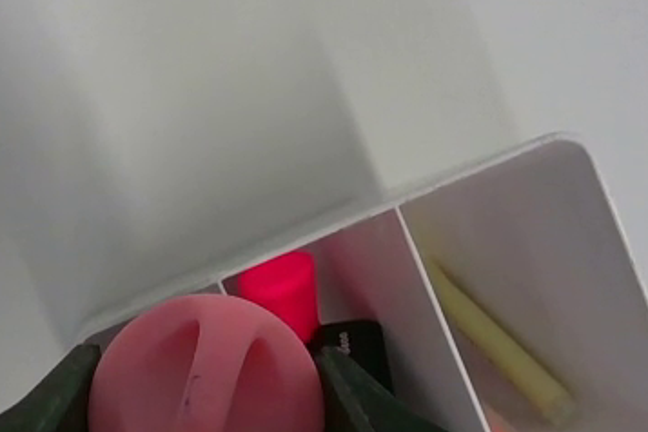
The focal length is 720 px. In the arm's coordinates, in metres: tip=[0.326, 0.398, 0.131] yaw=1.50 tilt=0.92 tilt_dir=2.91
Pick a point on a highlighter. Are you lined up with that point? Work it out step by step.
Highlighter: at (276, 293)
Going straight down, the gripper lands at: (208, 364)
Offset right in the picture ≈ 0.035 m
Offset up in the picture ≈ 0.015 m
Picture right, in the arm's axes = (cos(yaw), sin(yaw)) = (cos(1.50), sin(1.50)) = (0.071, 0.997)
Picture up, in the arm's axes = (-sin(yaw), cos(yaw)) = (-0.997, 0.071)
Move = offset right * picture right + offset up * picture up = 0.035 * (0.071, 0.997) + 0.015 * (-0.997, 0.071) = (-0.012, 0.036) m
New position = tip + move = (0.326, 0.398) + (-0.012, 0.036) = (0.314, 0.434) m
Length of the move = sqrt((-0.012)^2 + 0.036^2) = 0.038 m
Lined up (within 0.02 m)? 0.038 >= 0.02, so no
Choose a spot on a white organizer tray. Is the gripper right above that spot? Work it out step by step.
White organizer tray: at (572, 262)
Going straight down, the gripper lands at: (208, 364)
Offset right in the picture ≈ 0.114 m
Offset up in the picture ≈ 0.023 m
Picture right, in the arm's axes = (cos(yaw), sin(yaw)) = (cos(1.50), sin(1.50)) = (0.071, 0.997)
Picture up, in the arm's axes = (-sin(yaw), cos(yaw)) = (-0.997, 0.071)
Move = offset right * picture right + offset up * picture up = 0.114 * (0.071, 0.997) + 0.023 * (-0.997, 0.071) = (-0.015, 0.115) m
New position = tip + move = (0.326, 0.398) + (-0.015, 0.115) = (0.311, 0.513) m
Length of the move = sqrt((-0.015)^2 + 0.115^2) = 0.116 m
Lined up (within 0.02 m)? 0.116 >= 0.02, so no
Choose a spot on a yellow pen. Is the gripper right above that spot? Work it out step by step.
Yellow pen: at (503, 347)
Going straight down, the gripper lands at: (208, 364)
Offset right in the picture ≈ 0.118 m
Offset up in the picture ≈ -0.004 m
Picture right, in the arm's axes = (cos(yaw), sin(yaw)) = (cos(1.50), sin(1.50)) = (0.071, 0.997)
Picture up, in the arm's axes = (-sin(yaw), cos(yaw)) = (-0.997, 0.071)
Move = offset right * picture right + offset up * picture up = 0.118 * (0.071, 0.997) + (-0.004) * (-0.997, 0.071) = (0.012, 0.117) m
New position = tip + move = (0.326, 0.398) + (0.012, 0.117) = (0.338, 0.515) m
Length of the move = sqrt(0.012^2 + 0.117^2) = 0.118 m
Lined up (within 0.02 m)? 0.118 >= 0.02, so no
